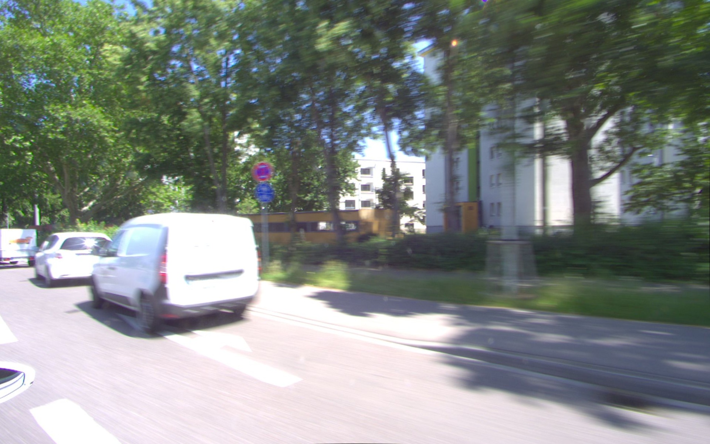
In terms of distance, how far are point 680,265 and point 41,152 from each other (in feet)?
118

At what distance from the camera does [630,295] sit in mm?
5875

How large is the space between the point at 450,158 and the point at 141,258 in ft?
32.3

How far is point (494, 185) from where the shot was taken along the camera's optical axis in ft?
118

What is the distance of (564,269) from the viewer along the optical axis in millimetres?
9739

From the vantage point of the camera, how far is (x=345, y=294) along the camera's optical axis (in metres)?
8.29

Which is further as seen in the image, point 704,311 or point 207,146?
point 207,146

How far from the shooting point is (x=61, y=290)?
944 centimetres

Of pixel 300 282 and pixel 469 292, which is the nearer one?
pixel 469 292

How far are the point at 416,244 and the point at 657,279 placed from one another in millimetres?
6192

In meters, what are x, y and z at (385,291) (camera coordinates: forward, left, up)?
(8.19, -0.68, -1.35)

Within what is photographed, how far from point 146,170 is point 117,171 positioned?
17.1 metres

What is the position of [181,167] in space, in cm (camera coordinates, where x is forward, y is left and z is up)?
(2056, 987, 336)

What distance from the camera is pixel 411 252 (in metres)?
12.1

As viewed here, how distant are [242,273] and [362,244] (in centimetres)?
824

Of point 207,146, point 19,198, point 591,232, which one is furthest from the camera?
point 19,198

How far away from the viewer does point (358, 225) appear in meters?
17.8

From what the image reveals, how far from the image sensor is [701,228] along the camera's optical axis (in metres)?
8.58

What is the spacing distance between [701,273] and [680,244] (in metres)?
0.78

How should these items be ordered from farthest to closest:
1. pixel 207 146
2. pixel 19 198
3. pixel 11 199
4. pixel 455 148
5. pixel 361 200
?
pixel 361 200 > pixel 19 198 > pixel 11 199 > pixel 207 146 > pixel 455 148

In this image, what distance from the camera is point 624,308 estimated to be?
18.8 feet

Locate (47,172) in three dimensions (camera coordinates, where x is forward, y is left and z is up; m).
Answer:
(32.68, 27.69, 4.89)
